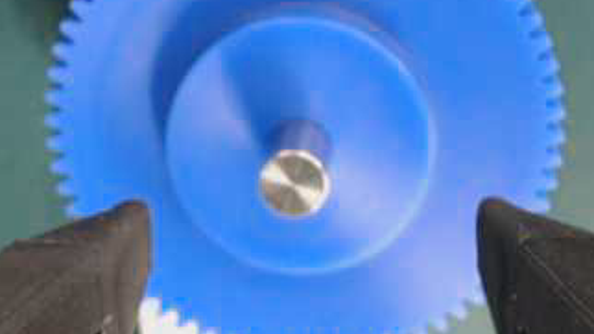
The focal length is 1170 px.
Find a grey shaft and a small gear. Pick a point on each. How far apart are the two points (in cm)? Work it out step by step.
Grey shaft: at (297, 181), depth ≈ 20.7 cm
Small gear: at (305, 106), depth ≈ 22.2 cm
Offset across the image ≈ 1.4 cm
Depth offset = 22.2 − 20.7 = 1.5 cm
Distance = √(offset across the image² + depth offset²) = √(1.4² + 1.5²) = 2.1 cm
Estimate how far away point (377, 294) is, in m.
0.243
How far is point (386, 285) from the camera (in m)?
0.242
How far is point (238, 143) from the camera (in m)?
0.224
